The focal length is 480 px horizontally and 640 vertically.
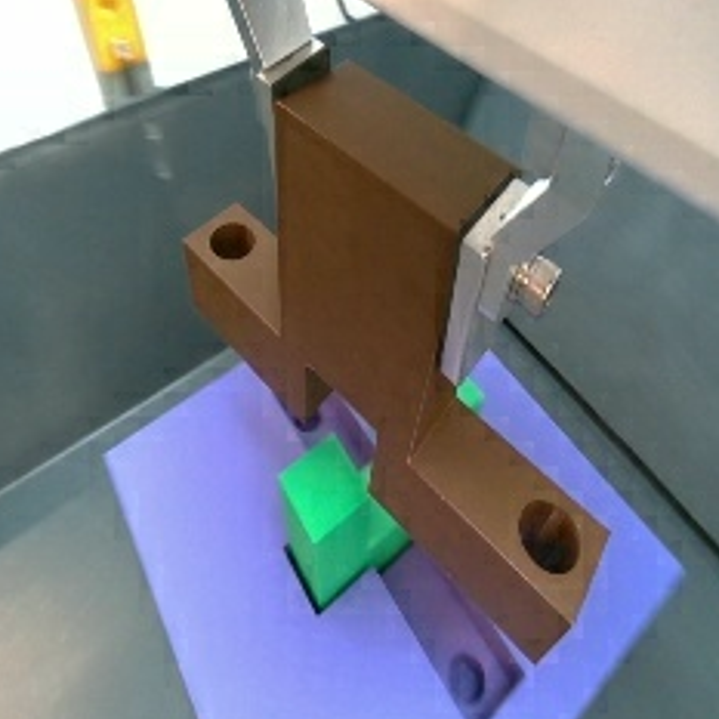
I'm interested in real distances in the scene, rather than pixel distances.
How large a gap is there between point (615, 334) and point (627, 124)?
325 millimetres

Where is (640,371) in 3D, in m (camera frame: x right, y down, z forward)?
(0.200, 0.007, 0.344)

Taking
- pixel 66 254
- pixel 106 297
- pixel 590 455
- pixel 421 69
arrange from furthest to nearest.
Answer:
1. pixel 421 69
2. pixel 590 455
3. pixel 106 297
4. pixel 66 254

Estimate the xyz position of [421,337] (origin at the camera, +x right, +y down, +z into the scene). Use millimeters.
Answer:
(17, -4, 130)

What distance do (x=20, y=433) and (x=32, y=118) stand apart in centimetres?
15.9

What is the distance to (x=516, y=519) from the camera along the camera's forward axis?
153mm

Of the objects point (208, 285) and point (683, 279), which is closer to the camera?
point (208, 285)

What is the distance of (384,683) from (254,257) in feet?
0.515

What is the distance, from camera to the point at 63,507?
12.45 inches

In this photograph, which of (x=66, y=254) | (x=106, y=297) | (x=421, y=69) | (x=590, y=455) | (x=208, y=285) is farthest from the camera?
(x=421, y=69)

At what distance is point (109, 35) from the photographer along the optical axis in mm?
310

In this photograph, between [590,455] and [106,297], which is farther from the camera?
[590,455]

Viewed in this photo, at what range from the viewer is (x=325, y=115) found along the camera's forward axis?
0.128 m

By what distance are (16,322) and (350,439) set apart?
217mm

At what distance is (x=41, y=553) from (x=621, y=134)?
35.4 centimetres

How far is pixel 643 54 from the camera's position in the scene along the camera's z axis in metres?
0.063

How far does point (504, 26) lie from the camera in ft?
0.237

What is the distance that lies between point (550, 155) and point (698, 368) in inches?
11.64

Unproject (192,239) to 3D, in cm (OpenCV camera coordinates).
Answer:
(-7.1, -3.9, 20.5)

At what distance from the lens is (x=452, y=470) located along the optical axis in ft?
0.525

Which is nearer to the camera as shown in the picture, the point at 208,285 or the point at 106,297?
the point at 208,285

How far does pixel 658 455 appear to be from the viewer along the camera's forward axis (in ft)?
1.094

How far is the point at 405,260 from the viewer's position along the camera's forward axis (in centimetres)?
12.2
